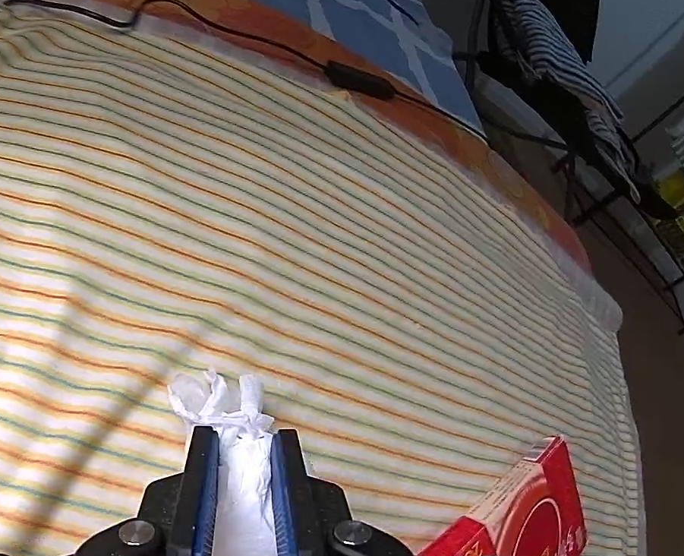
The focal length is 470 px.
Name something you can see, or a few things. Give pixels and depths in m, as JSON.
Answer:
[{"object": "crumpled tissue", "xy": [240, 498], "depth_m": 0.106}, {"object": "striped blanket", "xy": [87, 240], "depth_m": 0.151}]

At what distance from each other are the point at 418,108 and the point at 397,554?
0.421 meters

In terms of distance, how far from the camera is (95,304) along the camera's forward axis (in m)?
0.142

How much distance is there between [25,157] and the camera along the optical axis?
15.1cm

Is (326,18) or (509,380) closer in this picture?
(509,380)

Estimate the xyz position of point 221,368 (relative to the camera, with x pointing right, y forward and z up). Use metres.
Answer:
(-0.043, 0.161, -0.032)

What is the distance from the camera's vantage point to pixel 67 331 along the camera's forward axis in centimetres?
13.1

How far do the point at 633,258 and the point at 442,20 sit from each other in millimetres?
1455

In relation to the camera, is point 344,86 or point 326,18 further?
point 326,18

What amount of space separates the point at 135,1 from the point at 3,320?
0.866ft

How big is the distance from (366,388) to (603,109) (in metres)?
1.159

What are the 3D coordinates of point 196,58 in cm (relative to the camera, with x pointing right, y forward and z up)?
(-7.7, 23.8, 12.8)

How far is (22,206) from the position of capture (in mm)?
142

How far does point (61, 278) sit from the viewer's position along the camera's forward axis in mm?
138

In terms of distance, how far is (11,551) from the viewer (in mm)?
89

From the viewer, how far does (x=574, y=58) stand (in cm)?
98.5

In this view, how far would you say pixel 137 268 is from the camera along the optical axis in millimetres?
159

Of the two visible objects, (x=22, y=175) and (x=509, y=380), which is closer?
(x=22, y=175)
